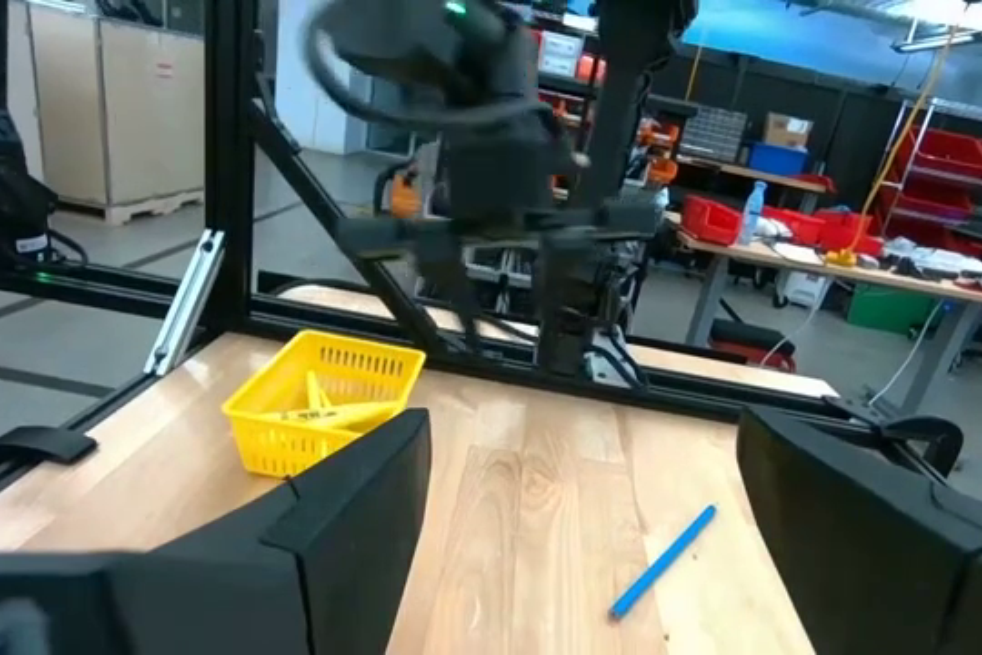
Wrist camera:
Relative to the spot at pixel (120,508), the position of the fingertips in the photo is higher.
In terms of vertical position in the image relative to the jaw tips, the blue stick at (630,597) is further down.
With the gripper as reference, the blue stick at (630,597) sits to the right.
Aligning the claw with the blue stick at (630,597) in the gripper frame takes 5.5 cm to the right and 23.5 cm down.
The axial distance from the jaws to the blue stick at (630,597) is 19.3 cm.
